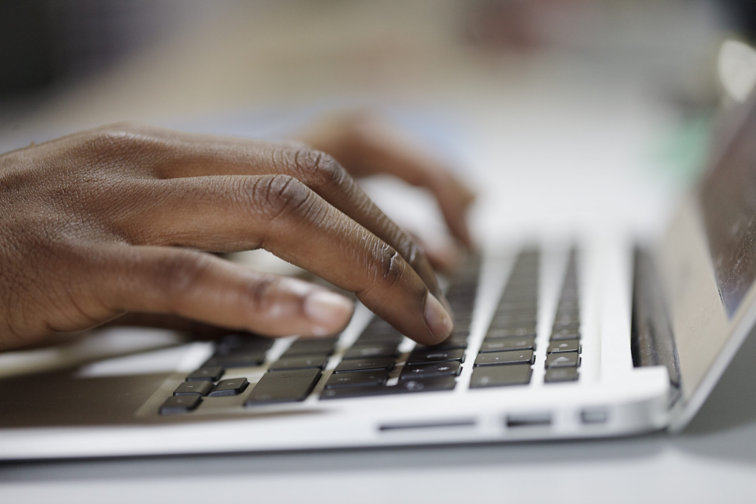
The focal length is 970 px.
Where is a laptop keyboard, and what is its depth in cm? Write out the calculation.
Position in the image: (410, 365)
Endpoints: (159, 408), (577, 320)
Apparent size = √((577 − 159)² + (408 − 320)²) = 427 px
Real size ≈ 11.5 cm
Distance = focal length × real size / apparent size = 970 × 11.5 / 427 = 26.1 cm
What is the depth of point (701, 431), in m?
0.23
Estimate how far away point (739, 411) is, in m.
0.24
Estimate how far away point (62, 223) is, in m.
0.26
